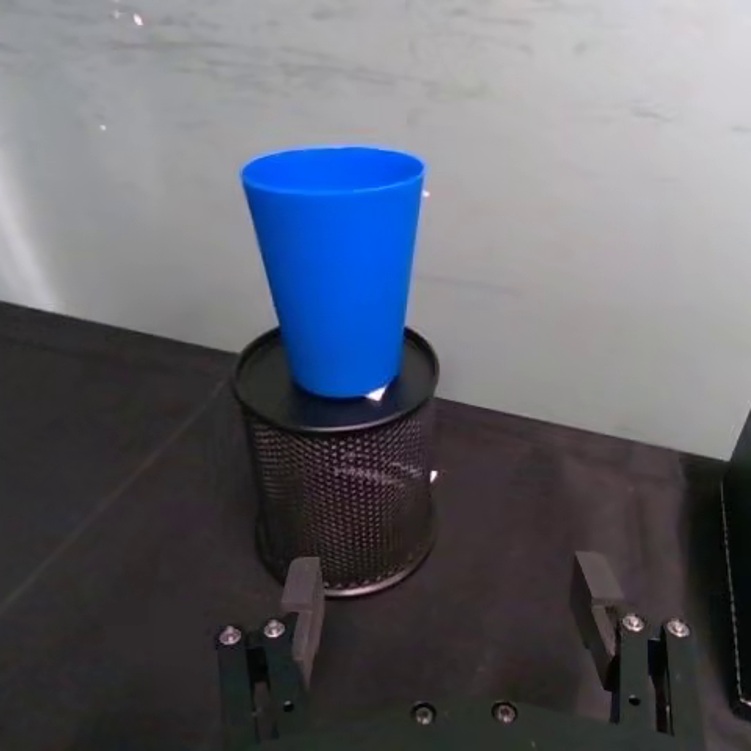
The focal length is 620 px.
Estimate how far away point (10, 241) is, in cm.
90.8
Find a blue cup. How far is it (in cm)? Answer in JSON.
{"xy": [335, 210], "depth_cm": 18.7}
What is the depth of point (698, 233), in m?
0.54
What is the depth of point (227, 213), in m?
0.72
